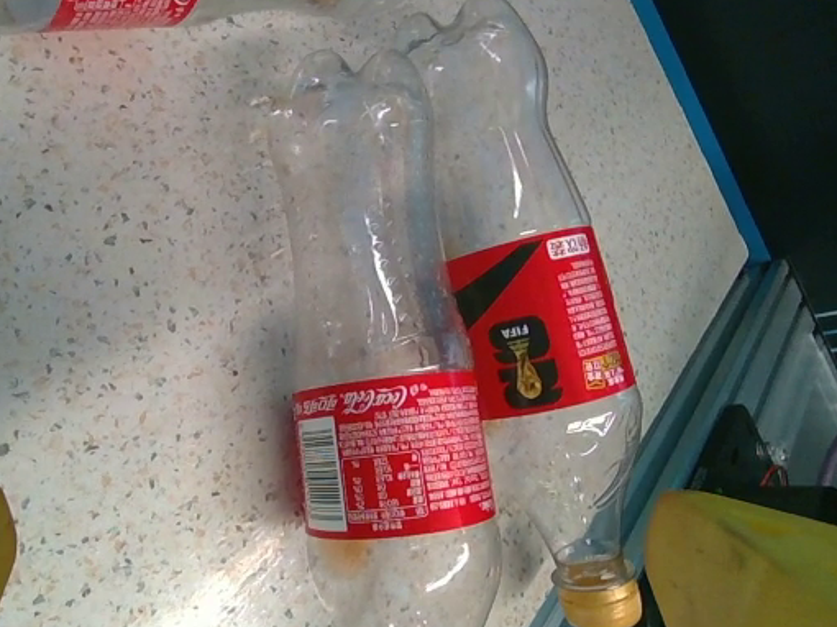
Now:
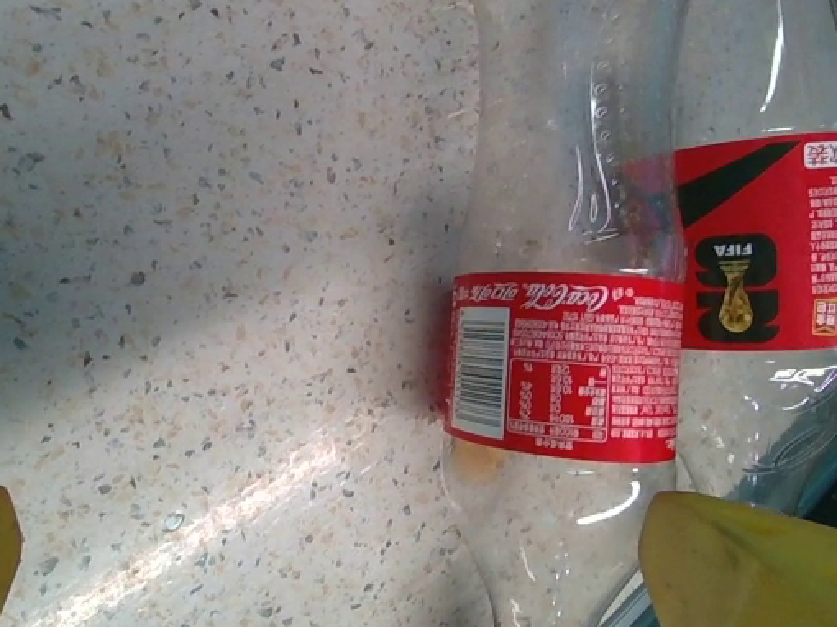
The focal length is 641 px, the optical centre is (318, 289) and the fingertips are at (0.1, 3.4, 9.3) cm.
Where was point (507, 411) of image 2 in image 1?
[346, 505]
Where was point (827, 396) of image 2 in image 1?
[611, 438]
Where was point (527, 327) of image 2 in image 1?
[349, 430]
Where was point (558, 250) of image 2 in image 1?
[370, 359]
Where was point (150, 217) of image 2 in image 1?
[8, 392]
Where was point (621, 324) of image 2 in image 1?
[421, 414]
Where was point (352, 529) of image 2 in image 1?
out of view
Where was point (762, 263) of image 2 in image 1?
[538, 339]
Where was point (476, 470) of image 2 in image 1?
[348, 562]
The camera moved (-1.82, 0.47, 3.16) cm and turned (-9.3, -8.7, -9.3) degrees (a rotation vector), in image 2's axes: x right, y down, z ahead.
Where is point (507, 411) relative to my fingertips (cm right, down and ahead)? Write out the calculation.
Match in image 1: (346, 505)
Lens distortion: small
Corrected for the turn = (346, 505) rotated by (9.3, 8.7, 9.3) degrees = (415, 406)
Parallax in x = 415 − 507 = -92 px
Pixels from centre = 415 − 318 = 97 px
Depth = (focal length × move right − pixels from centre × move ahead) / parallax = (641 × (-1.82) − 97 × 3.16) / (-92) = (-1166.62 − 306.52) / (-92) = -1473.14 / (-92) = 16.0 cm
Right of the camera = (x − centre x) × depth / focal length = (507 − 318) × 16.0 / 641 = 4.7 cm
Down from the camera = (y − centre y) × depth / focal length = (411 − 289) × 16.0 / 641 = 3.0 cm
Offset = (right, down, depth) − fingertips = (4.7, 3.0, 16.0) − (0.1, 3.4, 9.3) = (4.6, -0.4, 6.7) cm
Between the fingers? no
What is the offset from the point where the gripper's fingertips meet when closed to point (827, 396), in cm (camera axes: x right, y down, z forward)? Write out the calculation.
Match in image 1: (611, 438)
Lens distortion: small
Corrected for the turn = (611, 438) rotated by (9.3, 8.7, 9.3) degrees = (704, 395)
Parallax in x = 704 − 827 = -123 px
Pixels from centre = 704 − 318 = 386 px
Depth = (focal length × move right − pixels from centre × move ahead) / parallax = (641 × (-1.82) − 386 × 3.16) / (-123) = (-1166.62 − 1219.76) / (-123) = -2386.38 / (-123) = 19.4 cm
Right of the camera ≈ 15.7 cm
Down from the camera ≈ 3.3 cm
Offset = (right, down, depth) − fingertips = (15.7, 3.3, 19.4) − (0.1, 3.4, 9.3) = (15.6, -0.1, 10.1) cm
Between the fingers? no
